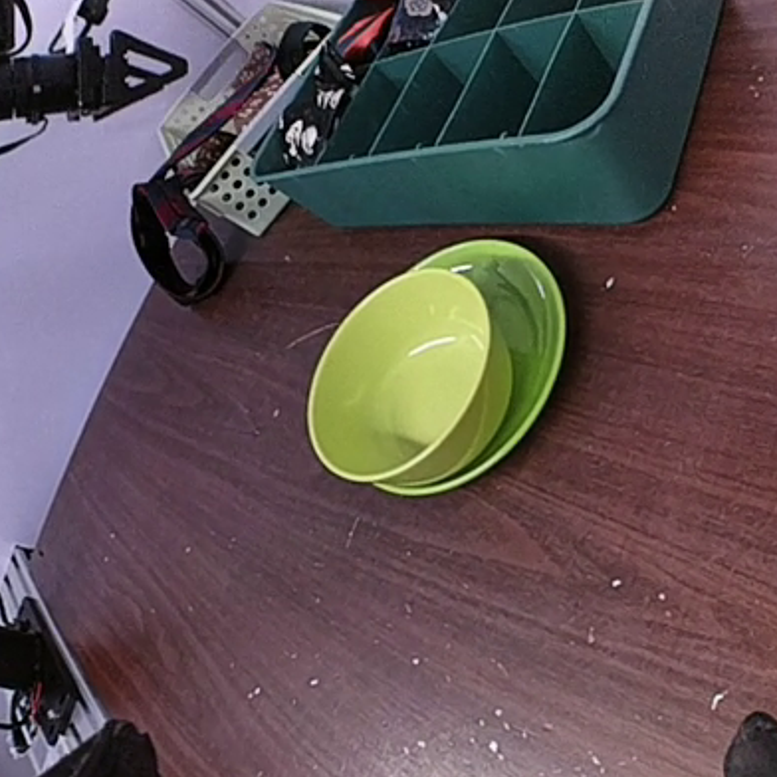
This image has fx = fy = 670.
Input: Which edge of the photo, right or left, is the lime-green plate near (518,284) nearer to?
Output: Right
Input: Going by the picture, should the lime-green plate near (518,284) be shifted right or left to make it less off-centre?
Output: Left
